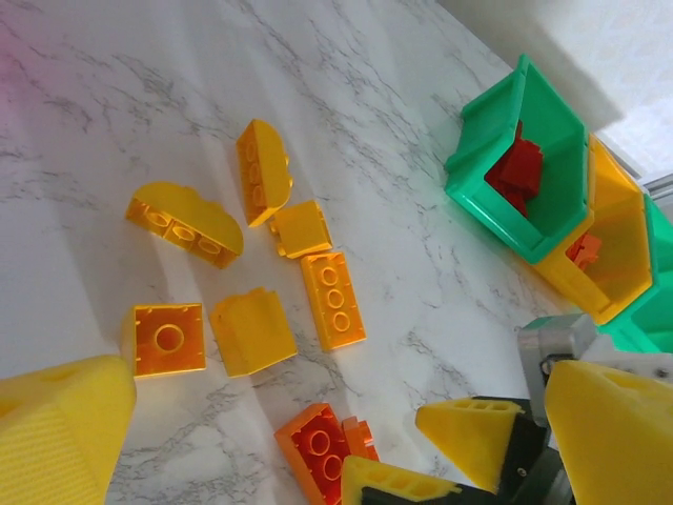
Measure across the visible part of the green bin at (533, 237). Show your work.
True size ≈ 17.3 cm
Opposite edges: (467, 104), (578, 223)
Apparent size = √((578 − 467)² + (223 − 104)²) = 163 px
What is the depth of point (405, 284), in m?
0.340
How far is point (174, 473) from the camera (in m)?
0.209
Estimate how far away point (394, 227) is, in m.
0.352
